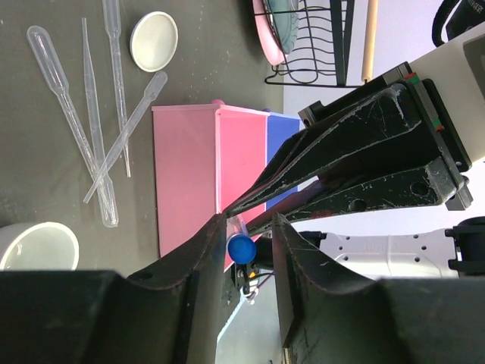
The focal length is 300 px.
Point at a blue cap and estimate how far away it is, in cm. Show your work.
Location: (241, 246)
Opposite edges: (231, 258), (251, 239)
Span in pixels = √((251 - 231)² + (258 - 239)²) = 28 px
Physical span ≈ 1.4 cm
Depth = focal length × physical span / span in pixels = 300 × 1.4 / 28 = 15.0 cm
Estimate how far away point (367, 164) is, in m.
0.17
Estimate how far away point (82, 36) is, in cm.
21.3
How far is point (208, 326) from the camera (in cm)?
8.5
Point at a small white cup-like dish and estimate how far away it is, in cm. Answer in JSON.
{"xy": [154, 41], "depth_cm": 26.9}
